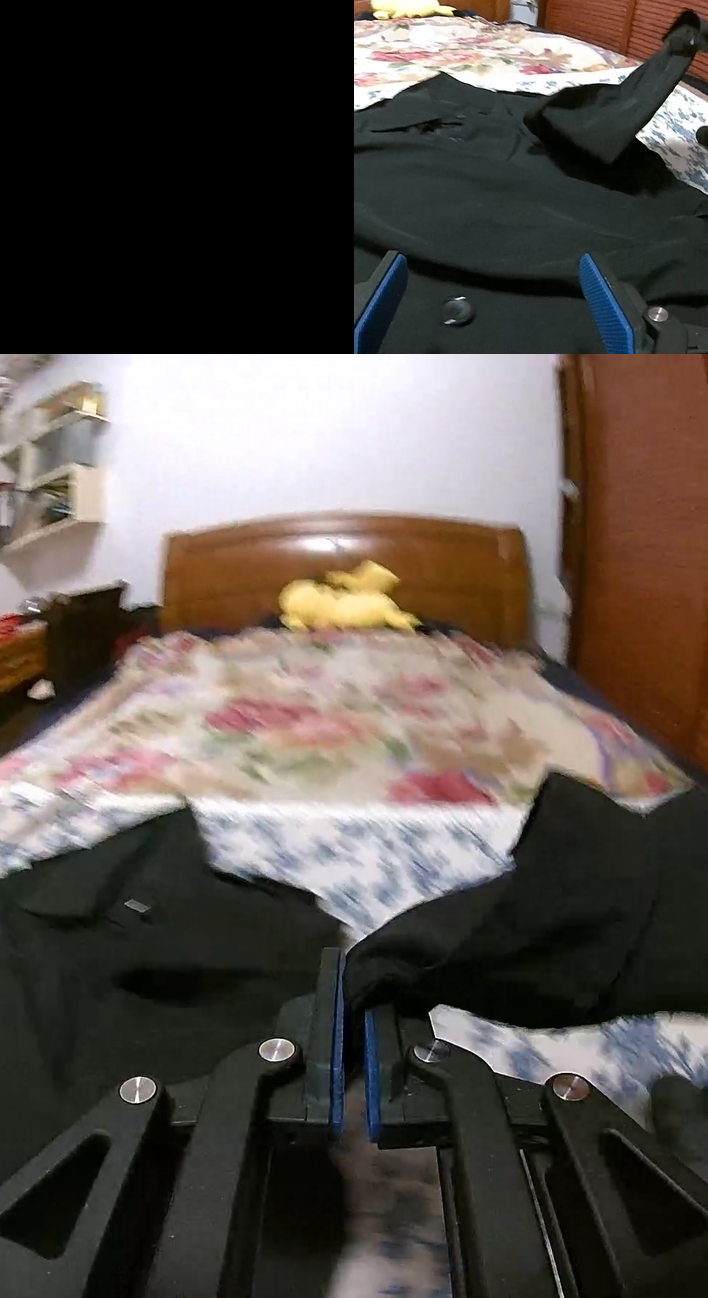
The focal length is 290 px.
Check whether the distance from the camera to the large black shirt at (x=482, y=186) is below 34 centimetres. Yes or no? yes
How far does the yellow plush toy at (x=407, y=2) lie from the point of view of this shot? 119.6 centimetres, roughly.
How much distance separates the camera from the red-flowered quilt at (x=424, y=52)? That's 85.3 centimetres.
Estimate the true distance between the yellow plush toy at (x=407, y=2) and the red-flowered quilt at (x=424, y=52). I'd say 65.7 centimetres.
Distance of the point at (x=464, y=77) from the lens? 61.9 centimetres.
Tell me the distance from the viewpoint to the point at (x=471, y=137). The camera is 35.5 centimetres from the point at (x=471, y=137).
